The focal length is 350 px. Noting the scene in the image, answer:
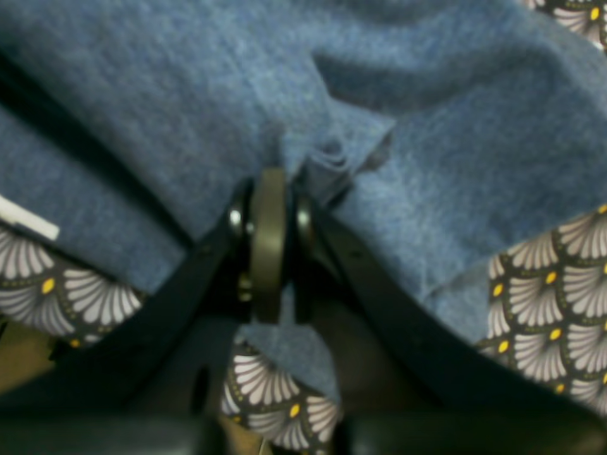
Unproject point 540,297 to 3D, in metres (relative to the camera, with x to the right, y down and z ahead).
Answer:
(0.114, 0.034, 0.174)

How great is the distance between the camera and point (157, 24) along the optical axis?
0.10m

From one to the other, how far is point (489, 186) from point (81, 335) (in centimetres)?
16.5

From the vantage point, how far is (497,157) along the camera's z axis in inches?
4.74

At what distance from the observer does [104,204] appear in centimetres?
12.6

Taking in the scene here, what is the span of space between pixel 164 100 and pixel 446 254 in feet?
0.37

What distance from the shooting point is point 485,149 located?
12.1cm

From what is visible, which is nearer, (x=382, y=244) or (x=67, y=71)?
(x=67, y=71)

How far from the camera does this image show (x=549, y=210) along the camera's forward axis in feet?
0.40

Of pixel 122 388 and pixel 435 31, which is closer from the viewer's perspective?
pixel 122 388

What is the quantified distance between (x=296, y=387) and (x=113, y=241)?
101mm

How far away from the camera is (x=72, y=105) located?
10.4cm

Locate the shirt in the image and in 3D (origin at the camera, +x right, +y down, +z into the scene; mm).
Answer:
(193,76), at (-34, -46, 103)

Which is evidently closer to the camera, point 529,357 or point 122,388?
point 122,388

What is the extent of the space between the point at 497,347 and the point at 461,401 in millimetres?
150

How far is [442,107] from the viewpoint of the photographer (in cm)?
12.2

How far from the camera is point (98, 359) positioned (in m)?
0.05

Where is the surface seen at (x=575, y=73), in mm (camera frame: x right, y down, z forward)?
(79, -45, 105)
